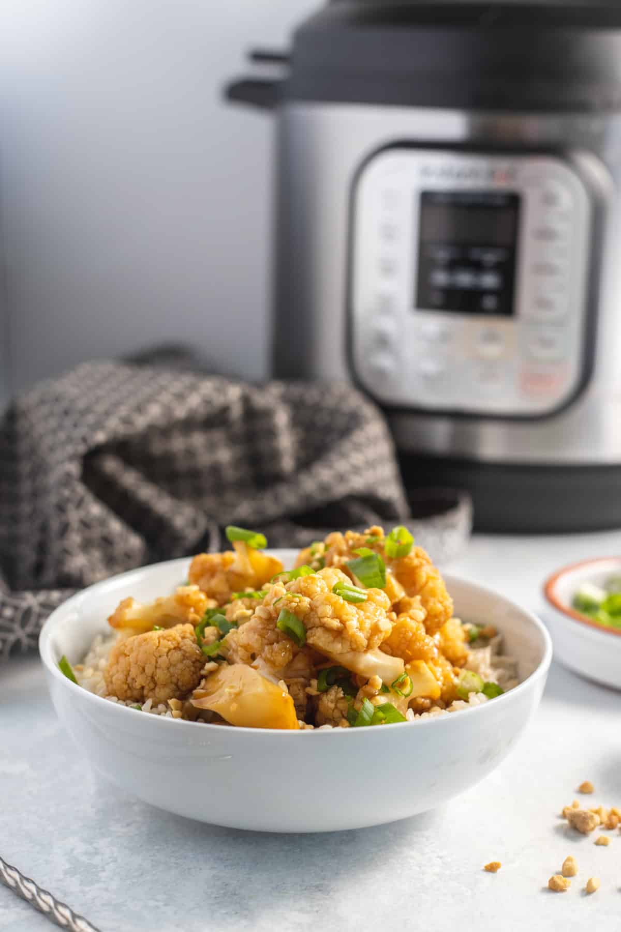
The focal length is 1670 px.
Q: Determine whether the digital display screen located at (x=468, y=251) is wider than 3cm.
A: yes
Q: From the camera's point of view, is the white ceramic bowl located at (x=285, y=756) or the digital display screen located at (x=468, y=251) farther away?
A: the digital display screen
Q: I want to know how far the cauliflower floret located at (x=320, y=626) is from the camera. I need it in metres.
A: 0.606m
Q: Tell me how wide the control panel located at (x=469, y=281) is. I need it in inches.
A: 5.5in
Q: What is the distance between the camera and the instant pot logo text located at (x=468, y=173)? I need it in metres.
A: 0.877m
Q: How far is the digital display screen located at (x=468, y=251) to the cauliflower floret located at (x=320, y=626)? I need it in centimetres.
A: 33.9cm
